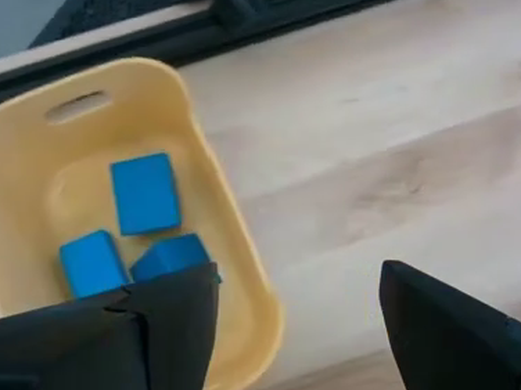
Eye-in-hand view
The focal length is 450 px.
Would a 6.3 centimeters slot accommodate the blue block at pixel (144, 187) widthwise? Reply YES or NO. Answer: YES
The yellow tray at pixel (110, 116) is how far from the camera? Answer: approx. 23.9 centimeters
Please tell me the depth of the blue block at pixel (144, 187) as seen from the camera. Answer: approx. 23.7 centimeters
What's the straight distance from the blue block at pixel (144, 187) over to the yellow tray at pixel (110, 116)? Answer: approx. 4.3 centimeters
